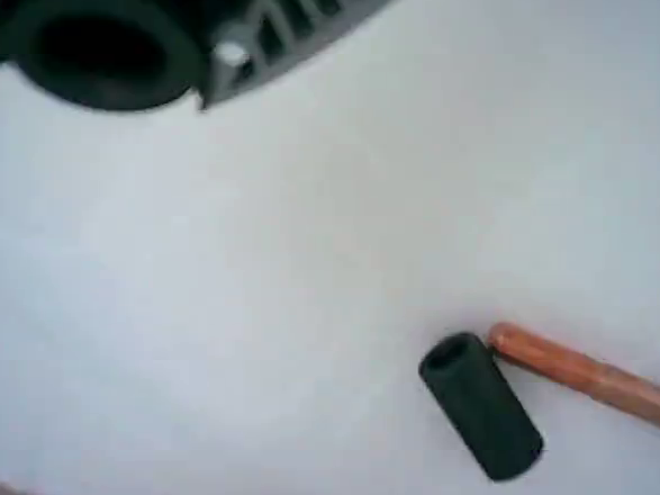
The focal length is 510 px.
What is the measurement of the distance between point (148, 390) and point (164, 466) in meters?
0.037

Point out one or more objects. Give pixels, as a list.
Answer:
- sleeve (100,52)

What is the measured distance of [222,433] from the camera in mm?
249

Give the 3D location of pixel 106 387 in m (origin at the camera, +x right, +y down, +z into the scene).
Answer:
(-0.111, 0.069, 0.255)

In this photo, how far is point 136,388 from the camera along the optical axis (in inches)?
10.08

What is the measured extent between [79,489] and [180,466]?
0.147ft

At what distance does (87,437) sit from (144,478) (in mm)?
35

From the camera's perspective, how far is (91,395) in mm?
253

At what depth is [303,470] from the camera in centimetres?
24.4

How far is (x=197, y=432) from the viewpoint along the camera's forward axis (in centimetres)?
24.9

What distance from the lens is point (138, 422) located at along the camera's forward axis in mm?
249

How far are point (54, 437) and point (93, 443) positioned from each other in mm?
19

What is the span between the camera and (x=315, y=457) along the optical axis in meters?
0.247

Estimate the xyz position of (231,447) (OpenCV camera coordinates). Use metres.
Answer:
(-0.048, 0.097, 0.247)

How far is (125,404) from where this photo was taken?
252 millimetres
